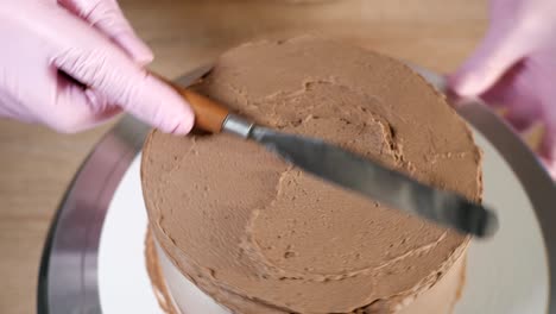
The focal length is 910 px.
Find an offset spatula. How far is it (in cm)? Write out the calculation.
Pixel: (348, 170)
Edge pixels: (165, 80), (496, 230)
Size in the image = √((496 - 165)² + (230 - 80)²) = 363 px
True size ≈ 19.0 cm
Distance = focal length · true size / size in the image = 910 · 19.0 / 363 = 47.6 cm
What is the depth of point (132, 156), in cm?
61.0
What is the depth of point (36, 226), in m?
0.611
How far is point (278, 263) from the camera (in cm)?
47.7
